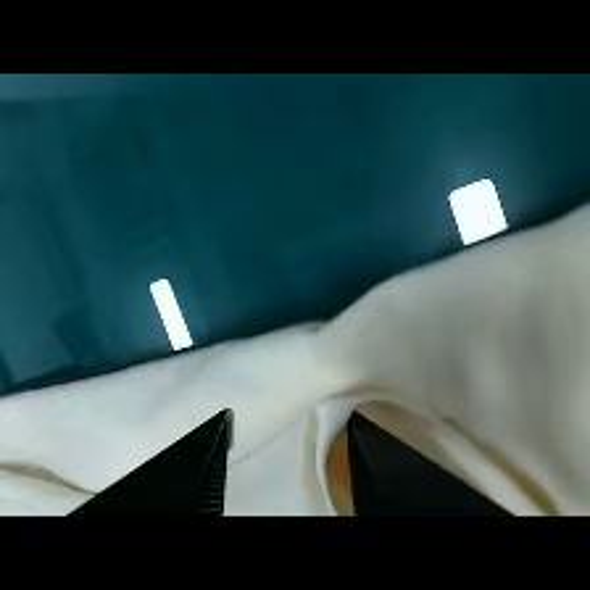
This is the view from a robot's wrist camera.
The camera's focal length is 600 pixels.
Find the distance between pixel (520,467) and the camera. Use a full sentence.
The camera sees pixel (520,467) at a depth of 19.9 centimetres.

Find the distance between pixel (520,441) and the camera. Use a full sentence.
The camera sees pixel (520,441) at a depth of 19.7 centimetres.

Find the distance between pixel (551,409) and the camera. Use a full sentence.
The camera sees pixel (551,409) at a depth of 19.3 centimetres.

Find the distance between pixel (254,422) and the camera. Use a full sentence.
The camera sees pixel (254,422) at a depth of 23.9 centimetres.

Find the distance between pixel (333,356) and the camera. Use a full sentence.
The camera sees pixel (333,356) at a depth of 21.2 centimetres.

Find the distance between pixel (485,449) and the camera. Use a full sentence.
The camera sees pixel (485,449) at a depth of 20.1 centimetres.

